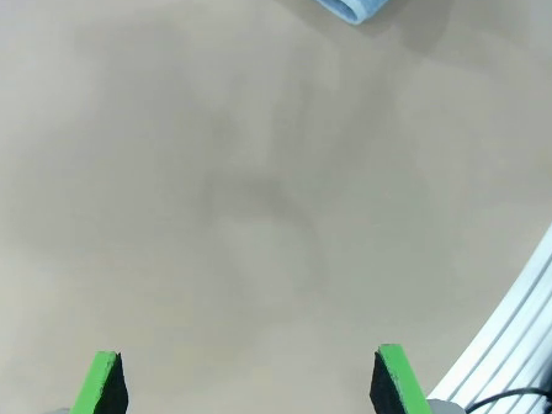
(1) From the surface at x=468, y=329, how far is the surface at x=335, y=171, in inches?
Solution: 6.3 in
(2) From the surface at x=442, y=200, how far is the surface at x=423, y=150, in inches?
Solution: 1.5 in
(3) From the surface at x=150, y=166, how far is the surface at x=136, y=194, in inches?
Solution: 0.9 in
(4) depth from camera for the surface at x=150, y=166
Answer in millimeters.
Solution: 305 mm
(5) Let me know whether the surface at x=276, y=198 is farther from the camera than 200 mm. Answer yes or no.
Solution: yes
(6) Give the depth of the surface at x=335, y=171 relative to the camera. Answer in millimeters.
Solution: 309 mm
